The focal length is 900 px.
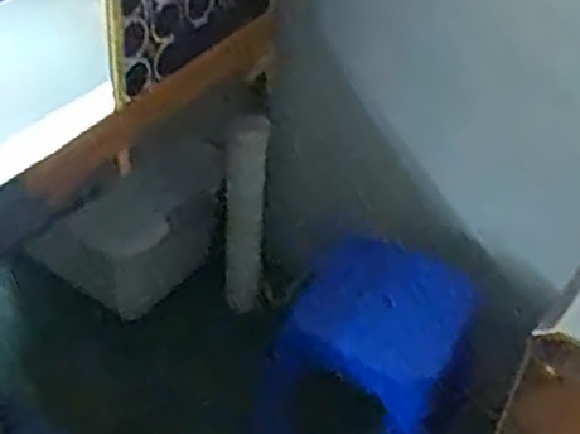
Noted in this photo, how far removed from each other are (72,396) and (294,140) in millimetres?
775

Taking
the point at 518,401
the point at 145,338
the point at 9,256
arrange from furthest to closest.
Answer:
the point at 145,338
the point at 9,256
the point at 518,401

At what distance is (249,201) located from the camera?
75.72 inches

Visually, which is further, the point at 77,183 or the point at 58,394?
the point at 58,394

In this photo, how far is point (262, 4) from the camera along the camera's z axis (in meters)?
1.590

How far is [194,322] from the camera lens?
207.3 cm

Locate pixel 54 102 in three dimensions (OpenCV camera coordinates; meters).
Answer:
(-0.466, -0.226, 1.769)

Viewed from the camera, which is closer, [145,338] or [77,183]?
[77,183]

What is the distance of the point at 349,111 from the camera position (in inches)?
67.69

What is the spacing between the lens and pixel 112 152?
4.837 feet

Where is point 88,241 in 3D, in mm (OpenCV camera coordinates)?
(-383, 47, 1703)

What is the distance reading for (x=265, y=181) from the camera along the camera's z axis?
6.130 ft

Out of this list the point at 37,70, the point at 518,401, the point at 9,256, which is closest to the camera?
the point at 518,401

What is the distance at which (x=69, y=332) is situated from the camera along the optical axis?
206.1 centimetres

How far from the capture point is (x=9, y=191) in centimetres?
129.2

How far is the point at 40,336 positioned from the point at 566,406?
1.407m

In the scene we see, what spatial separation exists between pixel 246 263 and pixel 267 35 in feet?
1.931

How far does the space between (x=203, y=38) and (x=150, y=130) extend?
0.178m

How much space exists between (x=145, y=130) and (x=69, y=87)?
0.347 m

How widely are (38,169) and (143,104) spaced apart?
0.221 meters

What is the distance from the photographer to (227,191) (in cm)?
188.8

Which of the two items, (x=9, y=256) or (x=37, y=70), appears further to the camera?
(x=37, y=70)

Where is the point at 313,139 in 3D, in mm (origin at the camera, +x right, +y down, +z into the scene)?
(45, -151, 1763)
